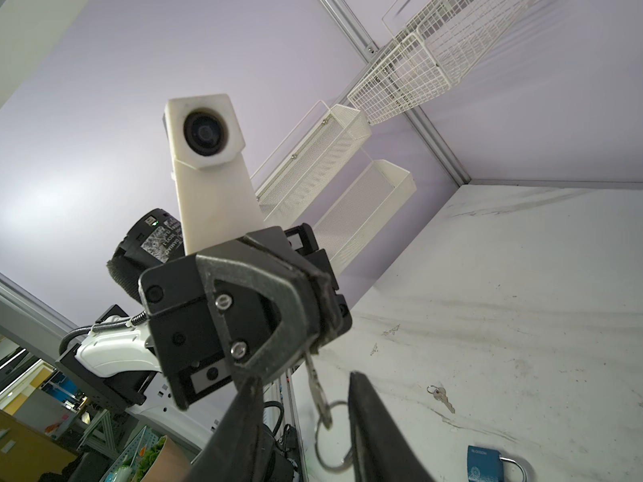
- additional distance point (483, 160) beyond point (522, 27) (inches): 11.3
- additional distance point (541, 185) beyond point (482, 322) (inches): 4.2
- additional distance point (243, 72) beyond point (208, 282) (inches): 20.5
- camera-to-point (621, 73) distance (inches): 14.8
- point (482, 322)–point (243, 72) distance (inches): 28.0
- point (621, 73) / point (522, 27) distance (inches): 5.5
